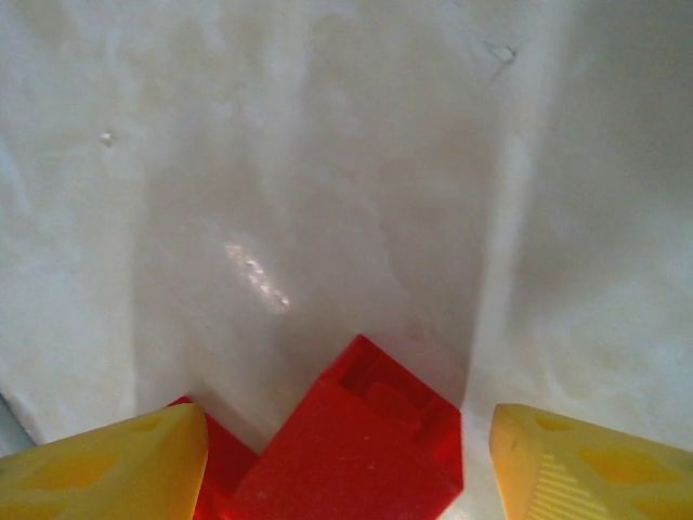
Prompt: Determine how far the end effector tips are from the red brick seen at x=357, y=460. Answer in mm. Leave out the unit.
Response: 16

